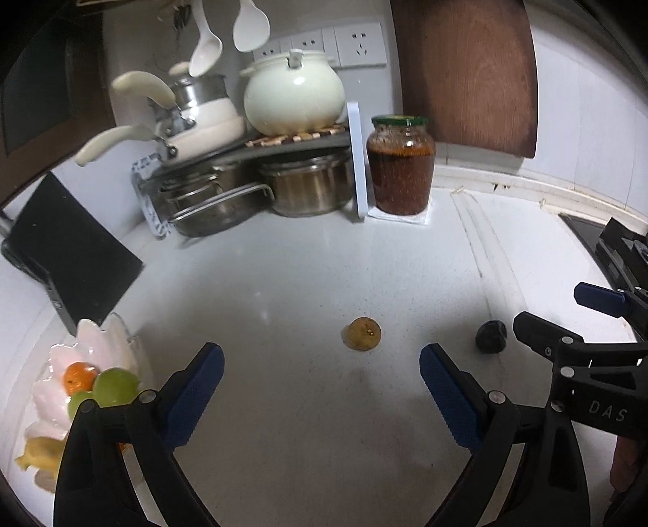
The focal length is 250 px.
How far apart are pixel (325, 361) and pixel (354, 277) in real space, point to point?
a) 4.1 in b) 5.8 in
a) 4.1 in
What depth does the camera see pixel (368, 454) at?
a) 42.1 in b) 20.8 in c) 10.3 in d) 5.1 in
d) 5.1 in
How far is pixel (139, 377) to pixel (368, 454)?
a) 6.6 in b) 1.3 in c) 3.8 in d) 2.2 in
a) 6.6 in
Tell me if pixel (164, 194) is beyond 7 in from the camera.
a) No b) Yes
b) Yes
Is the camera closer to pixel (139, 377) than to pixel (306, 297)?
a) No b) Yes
b) Yes
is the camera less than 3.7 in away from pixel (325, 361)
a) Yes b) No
b) No
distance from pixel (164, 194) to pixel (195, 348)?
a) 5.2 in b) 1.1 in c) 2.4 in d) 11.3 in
d) 11.3 in
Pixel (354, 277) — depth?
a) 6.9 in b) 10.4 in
b) 10.4 in
